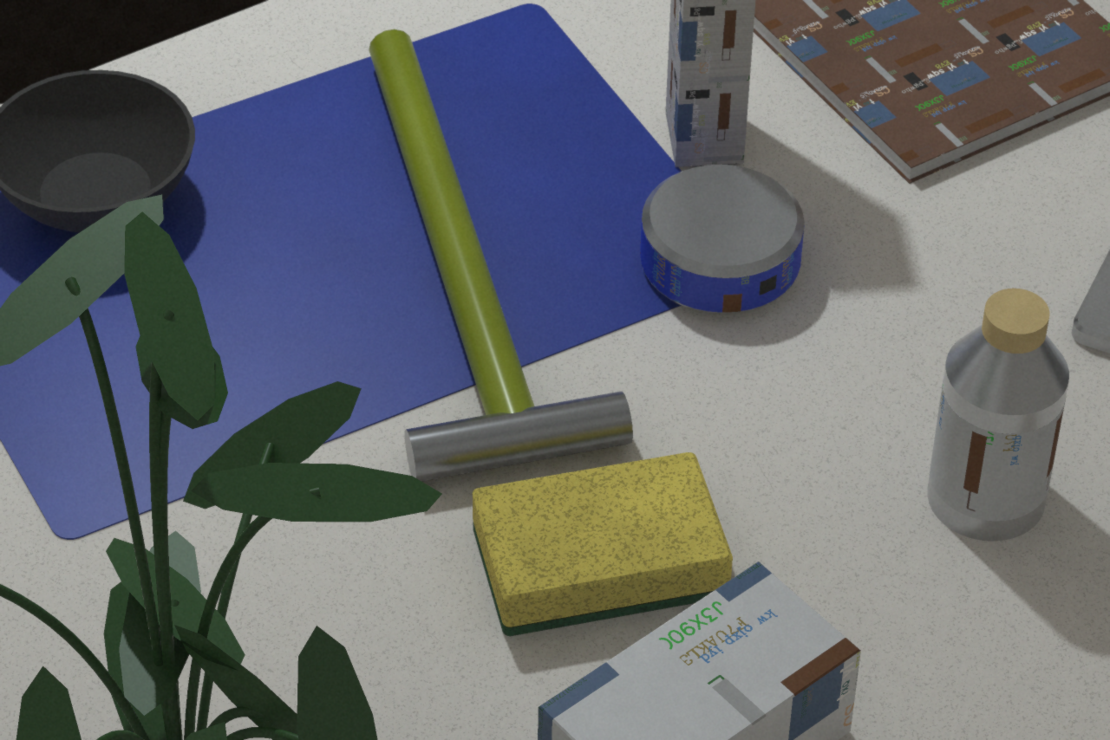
Relative to the camera, is the sponge at (600, 543) farther off than the bowl at (91, 146)? True or false? false
Compute the depth of point (788, 678) in camera coordinates. Answer in m. Answer in a sentence. Measured from the camera, point (788, 678) is 1.37 m away.
Please verify whether the lens is less than 1.2 m from the hammer at (477, 309). True or false? false
From this vantage point, how far off is point (995, 105)? Answer in m. Answer in a sentence. Relative to the camera, point (995, 105) sits at a depth of 1.71 m.
What's the distance between the bowl at (91, 146) and the hammer at (477, 309)? Answer in m. Answer in a sentence. The estimated distance from the hammer at (477, 309) to the bowl at (91, 146) is 0.26 m.
Please tell me the depth of the can at (721, 238) as seen from the camera. Answer in m. Answer in a sentence. The can at (721, 238) is at a depth of 1.60 m.
